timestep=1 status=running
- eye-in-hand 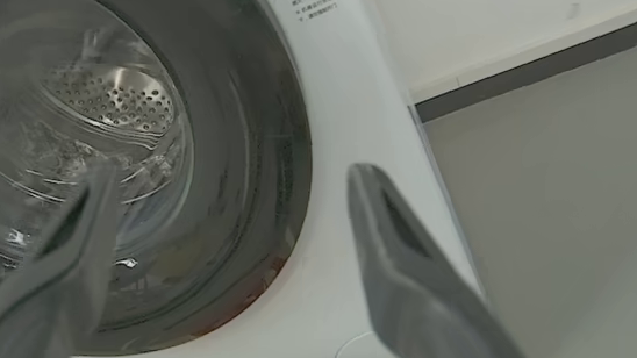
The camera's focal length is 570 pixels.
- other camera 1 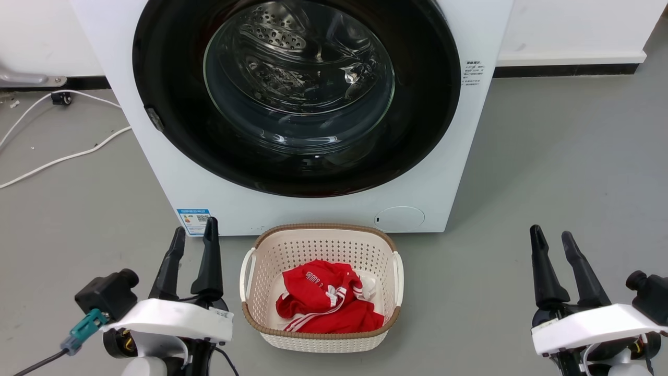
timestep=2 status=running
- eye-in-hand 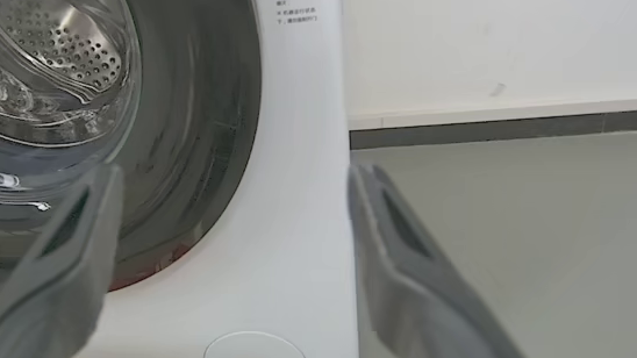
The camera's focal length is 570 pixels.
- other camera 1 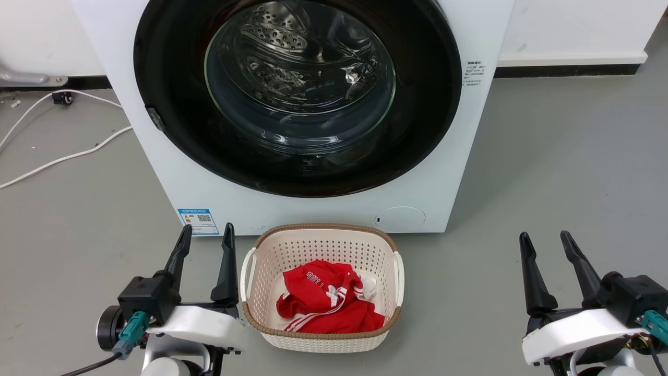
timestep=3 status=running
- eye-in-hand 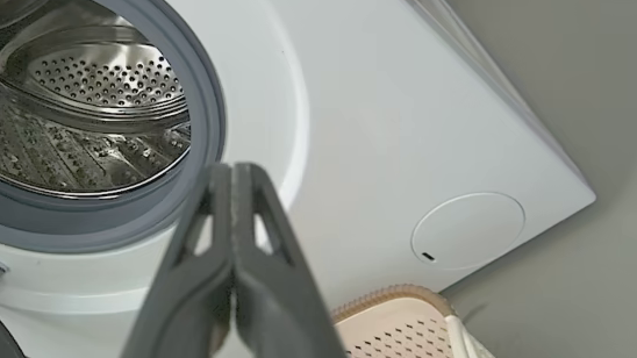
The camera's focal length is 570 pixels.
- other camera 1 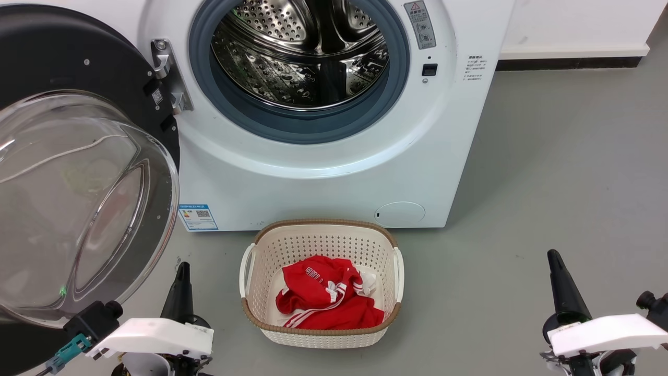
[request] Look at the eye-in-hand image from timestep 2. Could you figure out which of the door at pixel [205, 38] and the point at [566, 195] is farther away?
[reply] The point at [566, 195].
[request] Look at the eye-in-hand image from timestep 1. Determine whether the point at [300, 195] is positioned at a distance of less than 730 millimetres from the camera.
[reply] Yes.
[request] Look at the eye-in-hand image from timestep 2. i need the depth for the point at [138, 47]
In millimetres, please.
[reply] Roughly 426 millimetres.
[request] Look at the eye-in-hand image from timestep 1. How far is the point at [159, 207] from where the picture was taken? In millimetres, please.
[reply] Roughly 544 millimetres.
